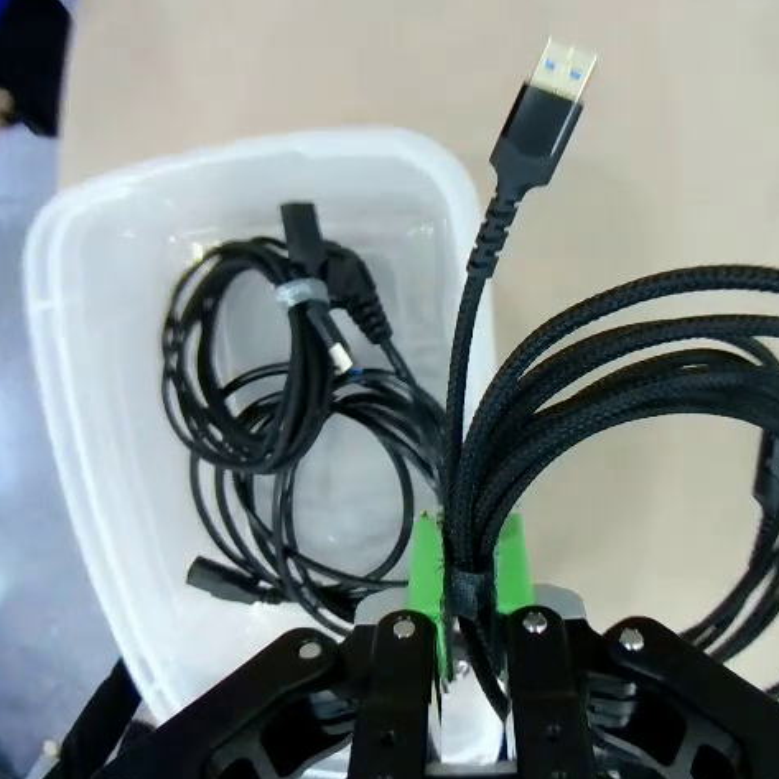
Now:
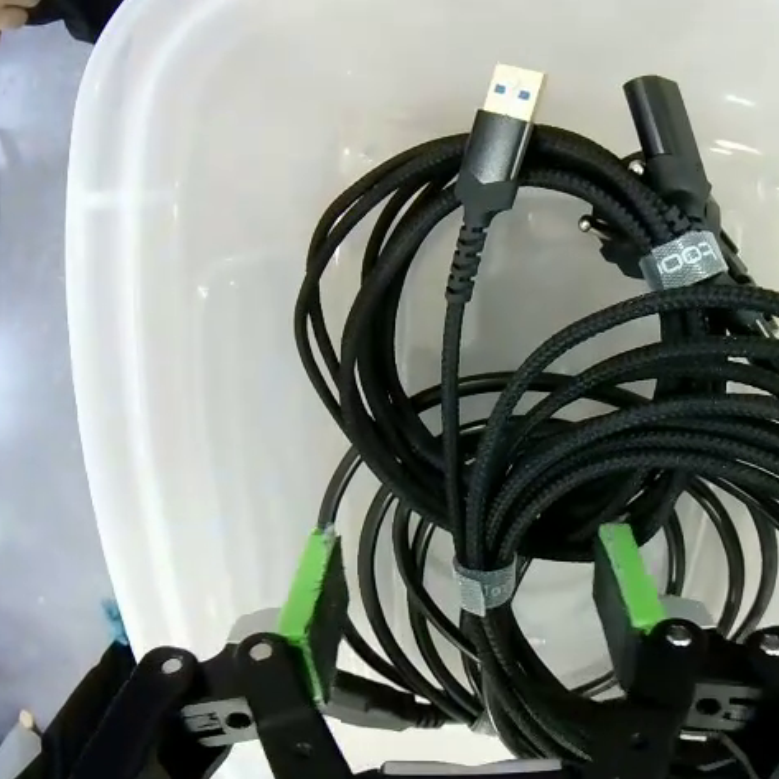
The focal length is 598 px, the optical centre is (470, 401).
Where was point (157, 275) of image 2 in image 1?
[74, 334]
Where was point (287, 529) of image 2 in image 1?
[170, 471]
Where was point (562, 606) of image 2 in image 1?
[346, 515]
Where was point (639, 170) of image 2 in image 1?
[286, 252]
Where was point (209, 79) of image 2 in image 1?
[84, 242]
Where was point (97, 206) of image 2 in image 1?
[44, 308]
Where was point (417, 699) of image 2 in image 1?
[261, 583]
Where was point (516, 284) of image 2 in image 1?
[275, 312]
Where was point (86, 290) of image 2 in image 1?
[43, 344]
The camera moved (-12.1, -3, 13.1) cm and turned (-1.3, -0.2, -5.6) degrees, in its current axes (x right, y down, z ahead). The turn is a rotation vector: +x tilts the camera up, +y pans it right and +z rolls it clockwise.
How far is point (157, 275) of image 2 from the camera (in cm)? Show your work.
Same point in image 1: (74, 334)
Lens distortion: too large to triangulate
Depth ≈ 12.2 cm
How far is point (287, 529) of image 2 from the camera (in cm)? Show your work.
Same point in image 1: (170, 471)
Lens distortion: too large to triangulate
Depth ≈ 21.0 cm
